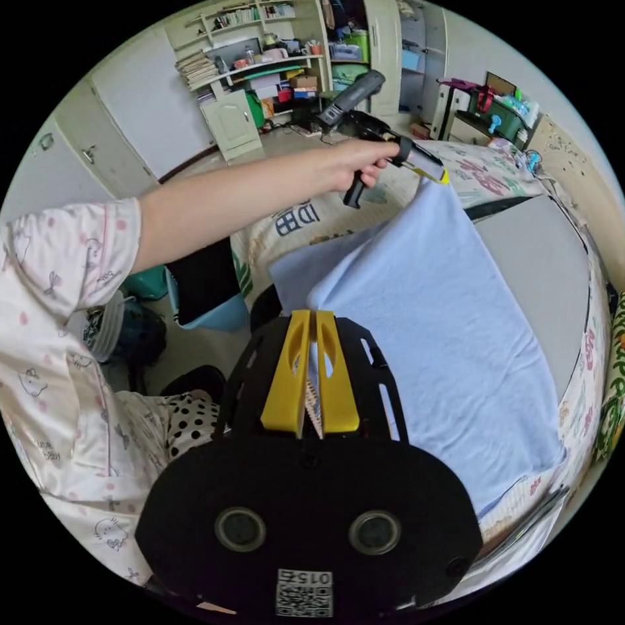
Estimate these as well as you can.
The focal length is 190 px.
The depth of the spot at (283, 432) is 58 mm.
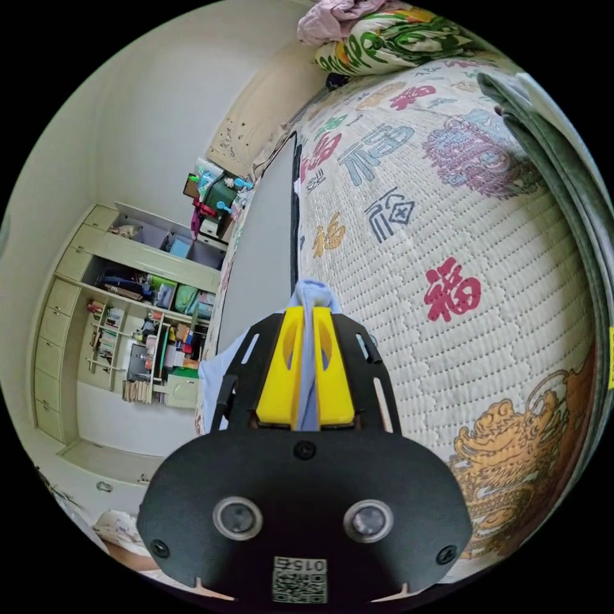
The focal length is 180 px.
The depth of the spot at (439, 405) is 133 mm.
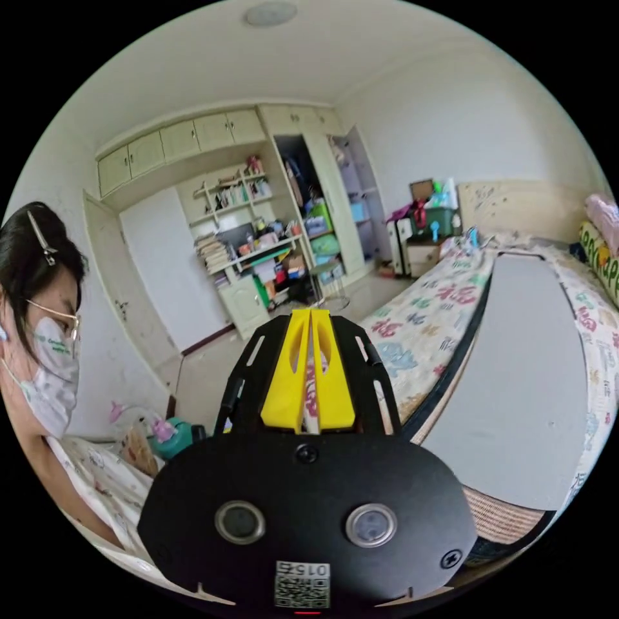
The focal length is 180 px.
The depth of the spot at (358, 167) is 2826 mm.
